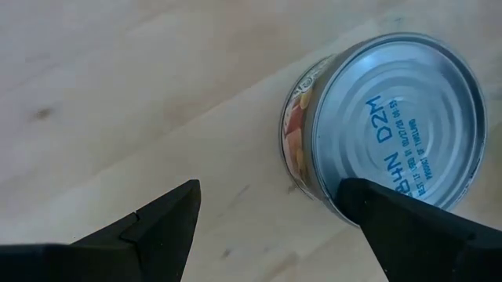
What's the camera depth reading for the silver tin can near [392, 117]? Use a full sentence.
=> The silver tin can near [392, 117] has a depth from the camera of 11.2 centimeters.
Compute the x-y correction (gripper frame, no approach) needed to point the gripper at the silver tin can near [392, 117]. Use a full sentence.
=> The sideways and vertical offset from the gripper's axis to the silver tin can near [392, 117] is 5.2 centimeters right and 2.8 centimeters up.
